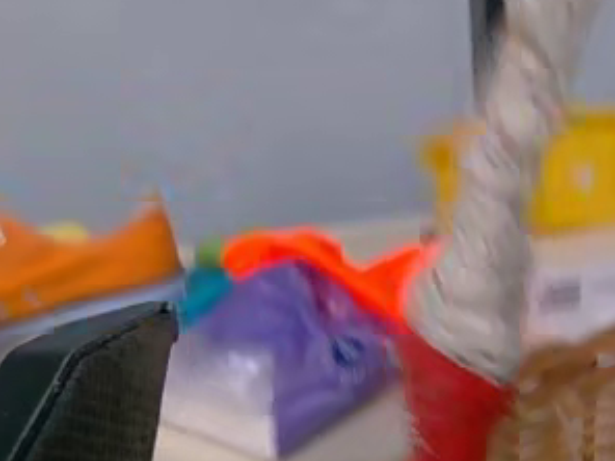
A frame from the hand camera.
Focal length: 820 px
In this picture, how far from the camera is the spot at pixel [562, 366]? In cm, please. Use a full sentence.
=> The distance between the lens and the spot at pixel [562, 366] is 25.5 centimeters.
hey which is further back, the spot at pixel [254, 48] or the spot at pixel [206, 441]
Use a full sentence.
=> Measured from the camera, the farther of the spot at pixel [254, 48] and the spot at pixel [206, 441] is the spot at pixel [254, 48].
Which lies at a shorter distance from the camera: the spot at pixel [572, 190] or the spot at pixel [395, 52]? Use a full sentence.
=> Looking at the spot at pixel [572, 190] and the spot at pixel [395, 52], the camera sits closer to the spot at pixel [572, 190].
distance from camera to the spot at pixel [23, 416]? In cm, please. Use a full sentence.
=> In this image, the depth of the spot at pixel [23, 416] is roughly 6.8 centimeters.
